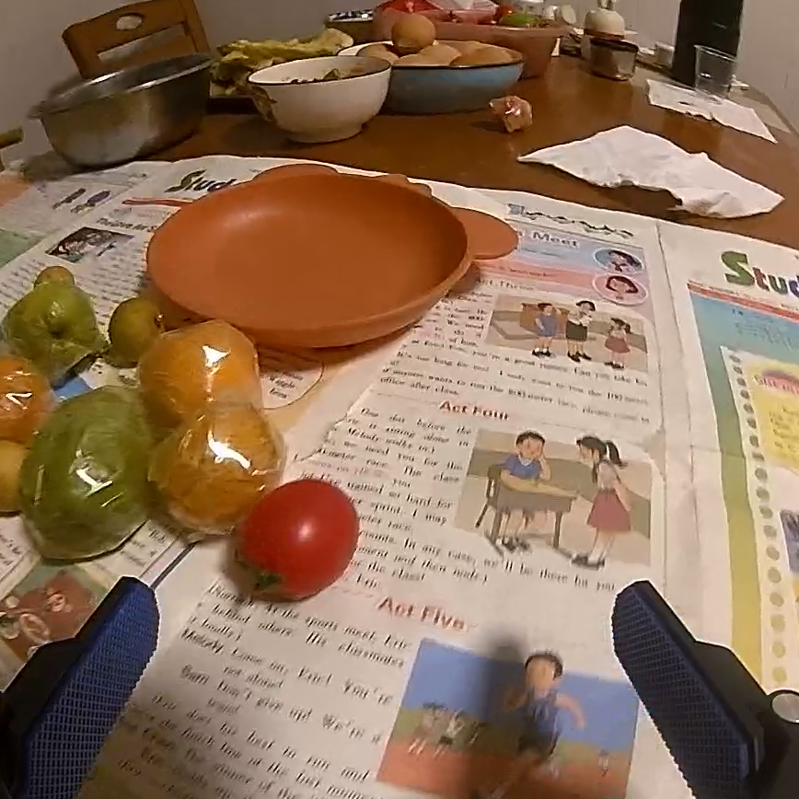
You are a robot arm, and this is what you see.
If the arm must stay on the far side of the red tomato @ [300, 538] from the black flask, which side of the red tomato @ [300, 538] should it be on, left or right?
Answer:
left
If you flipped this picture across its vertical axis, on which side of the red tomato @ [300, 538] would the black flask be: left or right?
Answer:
left
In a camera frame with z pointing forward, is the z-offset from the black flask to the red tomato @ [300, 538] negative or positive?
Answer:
negative
